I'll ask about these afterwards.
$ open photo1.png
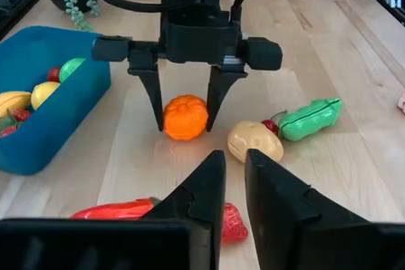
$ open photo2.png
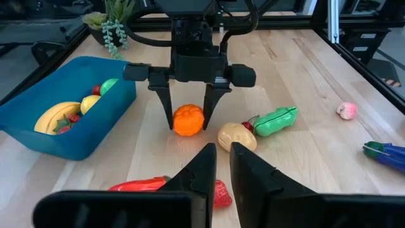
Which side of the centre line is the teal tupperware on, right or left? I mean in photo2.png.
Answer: Left
